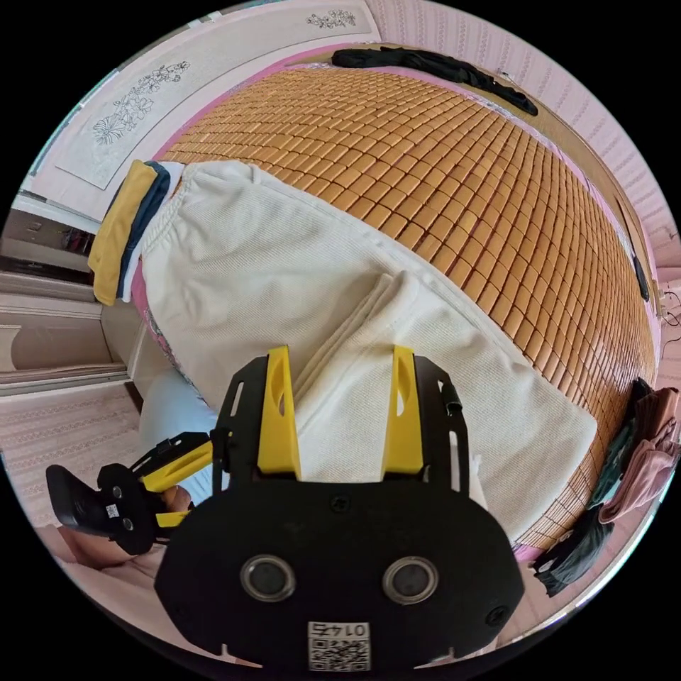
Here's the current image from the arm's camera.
distance from camera to the surface at (481, 236)? -> 8.5 in
Which is at a greater distance from the camera, the surface at (408, 491) or the surface at (342, 198)? -> The surface at (342, 198)
Compute the depth of the surface at (360, 493) in camera coordinates. -> 1.9 in
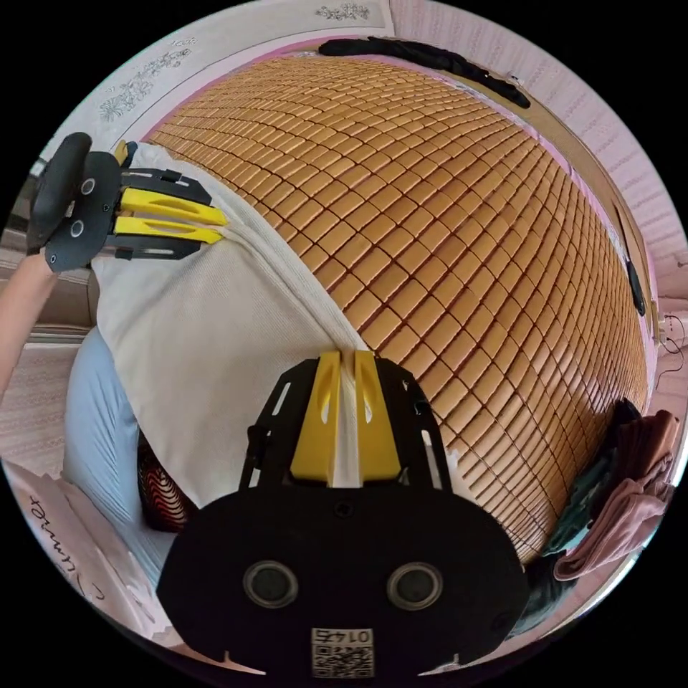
distance from camera to the surface at (472, 223)? -> 7.6 in
Compute the depth of the surface at (342, 235) in camera coordinates. -> 7.9 in
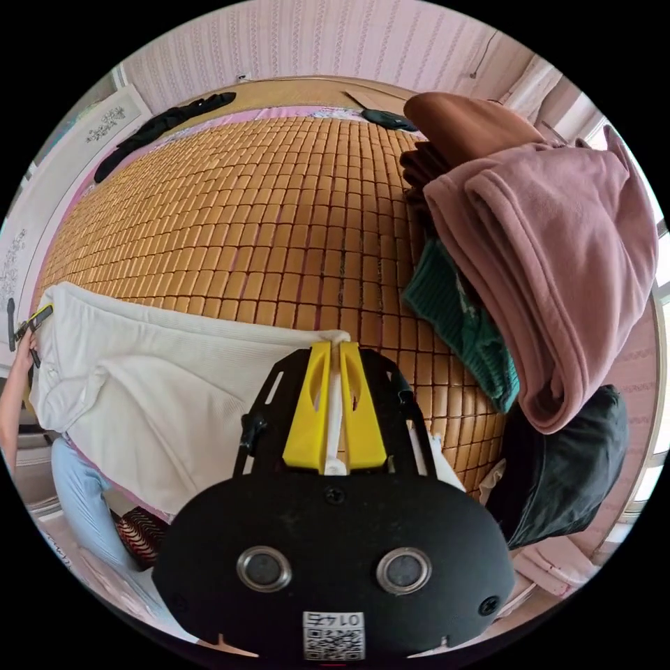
distance from camera to the surface at (175, 347)? -> 8.4 in
Compute the depth of the surface at (440, 398) in camera coordinates. -> 9.8 in
